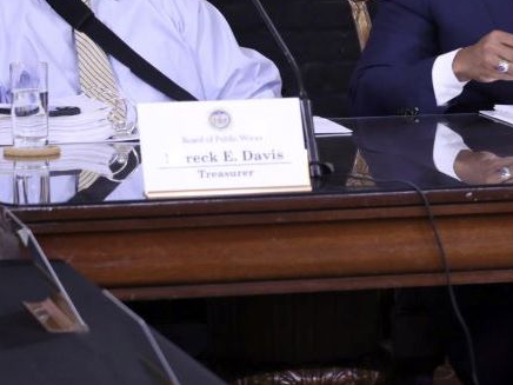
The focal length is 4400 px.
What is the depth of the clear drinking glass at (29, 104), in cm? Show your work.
Edge pixels: (28, 62), (30, 147)
Physical span ~ 14.3 cm
Span in pixels = sqrt((30 - 28)**2 + (147 - 62)**2) = 85 px
Depth = focal length * physical span / span in pixels = 4400 * 14.3 / 85 = 740.2 cm
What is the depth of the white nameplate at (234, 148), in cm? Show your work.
Edge pixels: (140, 152), (306, 143)
Physical span ~ 26.5 cm
Span in pixels = sqrt((306 - 140)**2 + (152 - 143)**2) = 166 px
Depth = focal length * physical span / span in pixels = 4400 * 26.5 / 166 = 702.4 cm
